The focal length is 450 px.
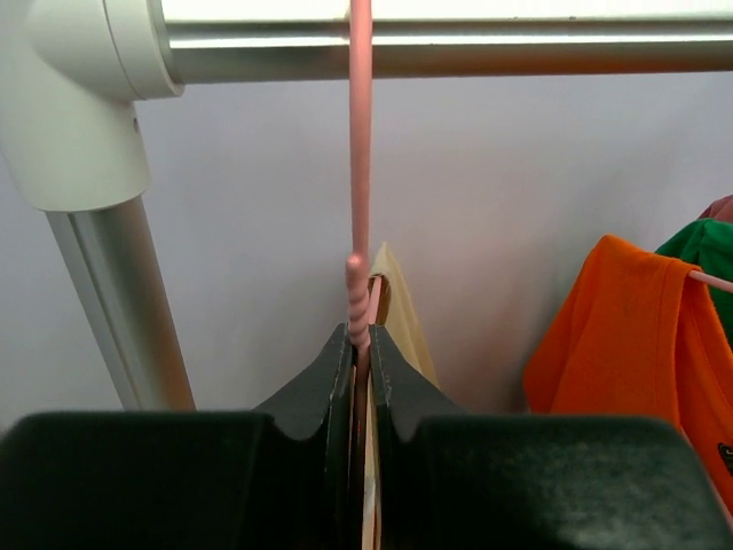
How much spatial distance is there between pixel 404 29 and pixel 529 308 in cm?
43.7

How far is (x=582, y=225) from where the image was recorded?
43.8 centimetres

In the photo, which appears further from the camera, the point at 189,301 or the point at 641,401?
the point at 189,301

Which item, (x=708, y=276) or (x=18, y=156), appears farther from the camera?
(x=708, y=276)

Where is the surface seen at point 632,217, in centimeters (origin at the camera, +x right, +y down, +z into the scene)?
(27.3, -6.4, 45.7)

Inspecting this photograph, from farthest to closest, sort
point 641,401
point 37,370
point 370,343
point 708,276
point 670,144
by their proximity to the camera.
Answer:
point 670,144 > point 37,370 > point 641,401 > point 708,276 > point 370,343

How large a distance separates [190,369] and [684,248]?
16.42 inches

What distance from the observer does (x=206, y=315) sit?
34.5 centimetres

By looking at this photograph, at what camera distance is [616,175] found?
417 millimetres

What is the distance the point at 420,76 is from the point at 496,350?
44.7 cm

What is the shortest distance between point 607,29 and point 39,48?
105 millimetres

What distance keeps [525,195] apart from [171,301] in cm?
30.3

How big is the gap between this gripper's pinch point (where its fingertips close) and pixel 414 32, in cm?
9.3

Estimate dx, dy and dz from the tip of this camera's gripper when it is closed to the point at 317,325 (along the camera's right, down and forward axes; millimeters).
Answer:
(-42, 22, 242)

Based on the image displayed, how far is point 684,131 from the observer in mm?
417

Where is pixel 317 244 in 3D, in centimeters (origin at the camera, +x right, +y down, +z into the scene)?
(-3.9, -2.7, 34.5)

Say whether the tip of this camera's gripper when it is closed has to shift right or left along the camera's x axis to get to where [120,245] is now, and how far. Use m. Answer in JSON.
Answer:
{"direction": "left", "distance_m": 0.055}

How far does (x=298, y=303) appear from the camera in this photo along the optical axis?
369 millimetres

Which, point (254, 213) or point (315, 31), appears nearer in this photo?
point (315, 31)

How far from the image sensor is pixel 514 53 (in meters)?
0.090

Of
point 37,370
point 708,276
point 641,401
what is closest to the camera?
point 708,276

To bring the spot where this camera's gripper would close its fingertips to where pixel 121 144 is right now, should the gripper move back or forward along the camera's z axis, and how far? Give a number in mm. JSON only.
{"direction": "back", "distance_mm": 60}

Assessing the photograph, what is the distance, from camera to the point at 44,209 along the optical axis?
90 millimetres

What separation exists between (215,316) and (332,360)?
266 millimetres

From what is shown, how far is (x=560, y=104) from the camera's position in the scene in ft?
1.151

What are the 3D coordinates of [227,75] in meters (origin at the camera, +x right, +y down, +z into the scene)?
(-0.027, -0.039, 0.085)

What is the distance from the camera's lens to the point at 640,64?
0.096 meters
